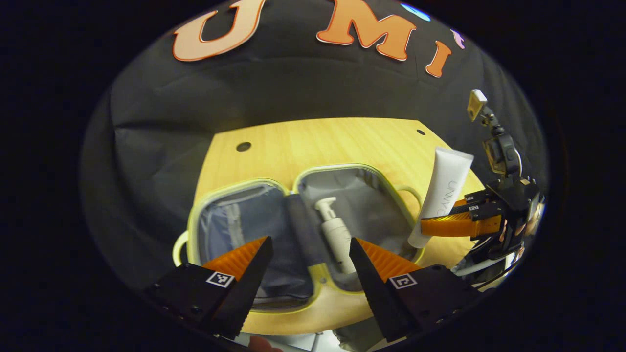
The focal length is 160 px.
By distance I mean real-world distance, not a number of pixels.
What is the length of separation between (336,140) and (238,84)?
43.1cm

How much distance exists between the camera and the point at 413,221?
0.28 metres

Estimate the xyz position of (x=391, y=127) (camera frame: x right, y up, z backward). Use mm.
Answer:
(412, 306, -703)

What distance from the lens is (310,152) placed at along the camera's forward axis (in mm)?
530

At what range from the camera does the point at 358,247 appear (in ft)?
0.41

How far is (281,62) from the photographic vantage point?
0.35 metres

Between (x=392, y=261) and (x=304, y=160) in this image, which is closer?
(x=392, y=261)

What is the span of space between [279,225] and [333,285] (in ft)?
0.56

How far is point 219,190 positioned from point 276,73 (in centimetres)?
43.5

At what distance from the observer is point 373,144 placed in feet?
1.91

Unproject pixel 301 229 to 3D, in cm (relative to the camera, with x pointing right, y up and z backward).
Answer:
(-1.9, -10.4, -26.9)

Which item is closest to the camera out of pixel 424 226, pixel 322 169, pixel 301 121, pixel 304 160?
pixel 424 226

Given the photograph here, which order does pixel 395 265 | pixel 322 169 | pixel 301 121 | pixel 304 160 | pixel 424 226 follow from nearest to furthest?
pixel 395 265 < pixel 424 226 < pixel 322 169 < pixel 304 160 < pixel 301 121

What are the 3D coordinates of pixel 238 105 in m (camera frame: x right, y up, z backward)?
(-0.268, 0.302, -0.467)

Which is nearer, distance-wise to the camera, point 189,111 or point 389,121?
point 189,111

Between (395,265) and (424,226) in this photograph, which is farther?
(424,226)

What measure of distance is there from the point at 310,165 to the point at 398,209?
29.5 centimetres

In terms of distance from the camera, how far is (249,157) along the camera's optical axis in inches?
19.48

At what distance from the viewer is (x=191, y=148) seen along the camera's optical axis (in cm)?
52.3

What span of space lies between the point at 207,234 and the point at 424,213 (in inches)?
16.41

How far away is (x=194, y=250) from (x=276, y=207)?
0.21 meters

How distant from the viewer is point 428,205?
0.19 m

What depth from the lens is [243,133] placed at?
1.953 ft
